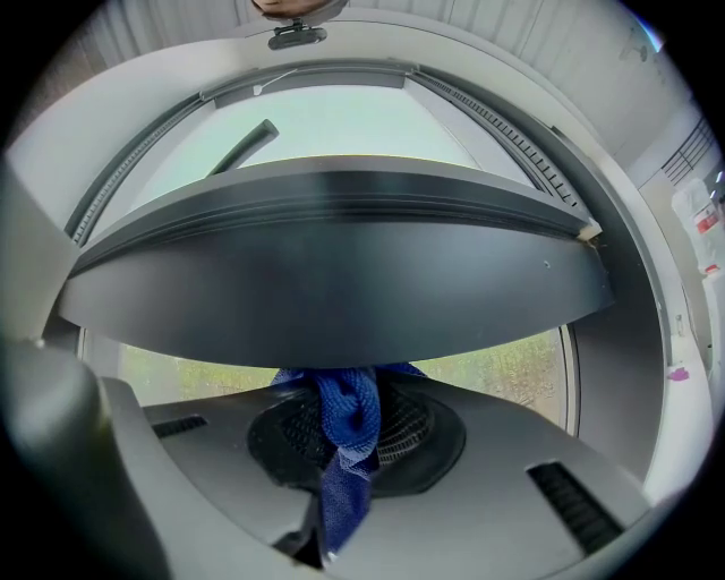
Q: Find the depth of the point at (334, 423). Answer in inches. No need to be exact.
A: approx. 3 in
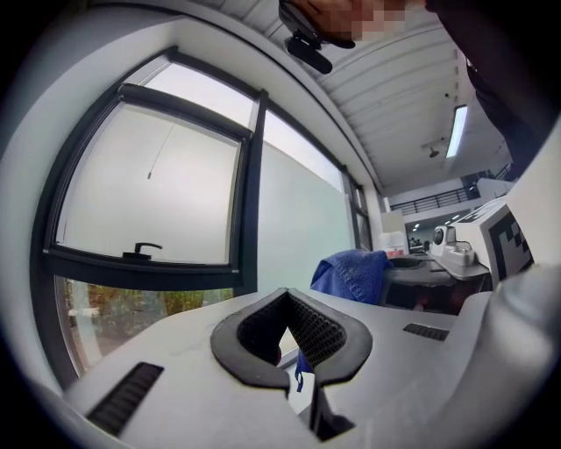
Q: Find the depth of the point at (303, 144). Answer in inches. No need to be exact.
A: approx. 52 in
